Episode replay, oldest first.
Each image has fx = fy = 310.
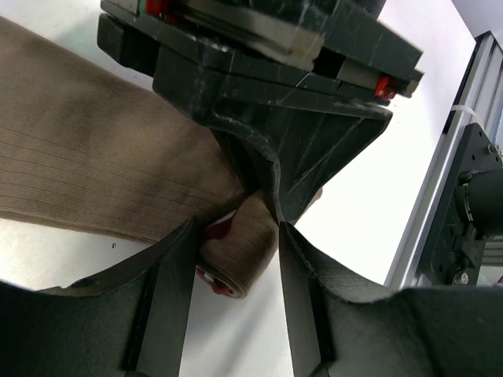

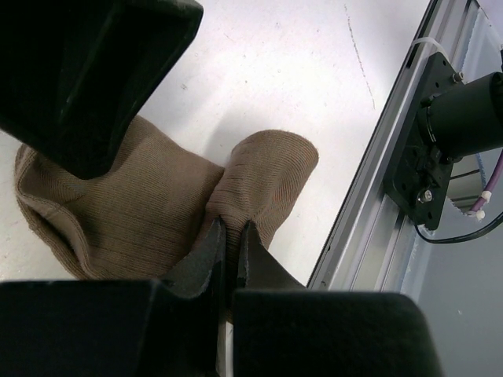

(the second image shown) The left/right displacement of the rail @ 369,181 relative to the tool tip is 10.2cm to the right.
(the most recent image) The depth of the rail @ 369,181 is 25.1cm.
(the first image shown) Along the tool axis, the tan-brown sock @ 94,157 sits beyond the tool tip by 2.5cm.
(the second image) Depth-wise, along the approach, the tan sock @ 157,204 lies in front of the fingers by 0.7cm.
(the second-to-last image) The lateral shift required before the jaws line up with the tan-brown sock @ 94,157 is 7.0cm to the left.
